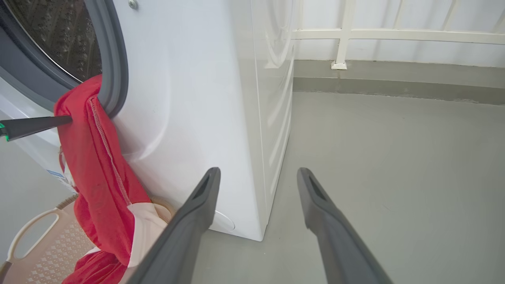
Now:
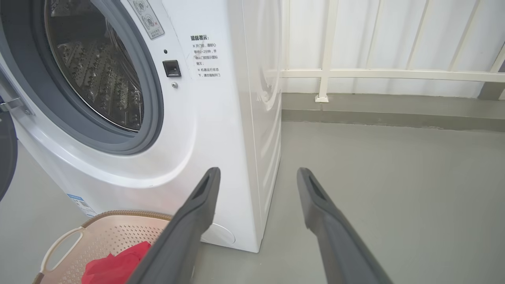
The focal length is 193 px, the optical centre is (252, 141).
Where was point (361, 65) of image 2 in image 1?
[388, 25]
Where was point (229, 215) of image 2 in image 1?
[227, 200]
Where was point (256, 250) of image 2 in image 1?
[260, 238]
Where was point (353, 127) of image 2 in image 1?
[374, 98]
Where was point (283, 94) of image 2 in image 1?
[294, 61]
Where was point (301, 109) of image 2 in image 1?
[314, 77]
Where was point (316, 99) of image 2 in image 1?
[333, 66]
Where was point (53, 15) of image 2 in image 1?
out of view
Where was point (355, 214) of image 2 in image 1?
[377, 198]
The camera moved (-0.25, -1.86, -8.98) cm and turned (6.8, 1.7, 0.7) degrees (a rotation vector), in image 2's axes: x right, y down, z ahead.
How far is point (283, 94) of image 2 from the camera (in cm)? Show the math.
Match in image 1: (294, 61)
Lens distortion: small
Without the rotation = (294, 61) rotated by (-6.8, -1.7, -0.7) degrees = (286, 87)
Disparity in y = 87 - 94 = -7 px, too small to triangulate
Depth: about 106.6 cm
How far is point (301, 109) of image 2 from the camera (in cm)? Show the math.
Match in image 1: (314, 77)
Lens distortion: small
Without the rotation = (314, 77) rotated by (-6.8, -1.7, -0.7) degrees = (305, 101)
Disparity in y = 101 - 109 = -8 px, too small to triangulate
Depth: about 92.2 cm
